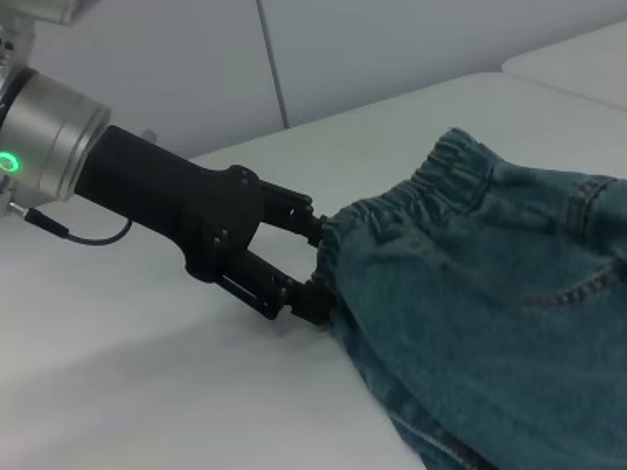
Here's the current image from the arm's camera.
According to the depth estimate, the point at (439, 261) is 53.2 centimeters from the camera.
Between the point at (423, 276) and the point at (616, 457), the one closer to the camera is the point at (616, 457).
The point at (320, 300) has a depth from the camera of 52.4 centimeters.
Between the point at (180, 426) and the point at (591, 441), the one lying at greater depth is the point at (180, 426).
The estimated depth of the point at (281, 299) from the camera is 51.3 centimeters.
